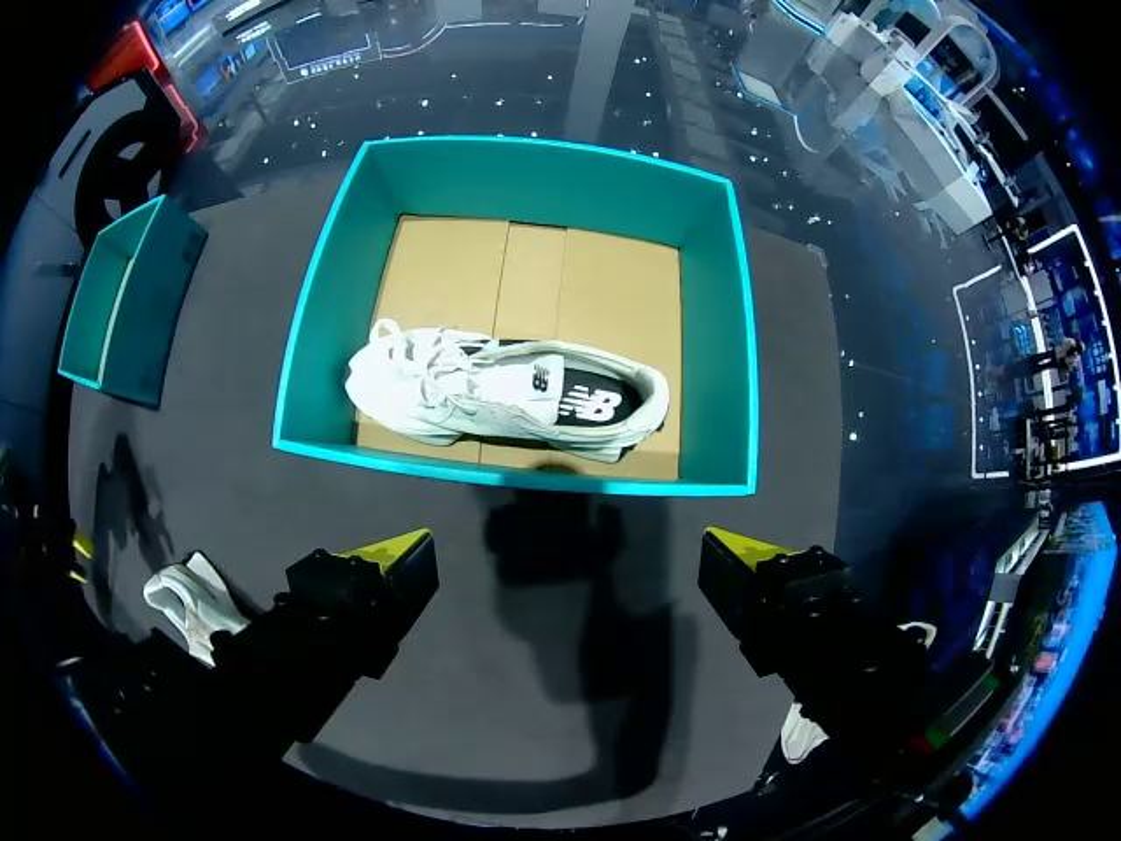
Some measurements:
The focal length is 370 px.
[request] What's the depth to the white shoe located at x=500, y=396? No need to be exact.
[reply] Around 28 cm.
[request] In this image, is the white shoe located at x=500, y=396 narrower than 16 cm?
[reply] yes
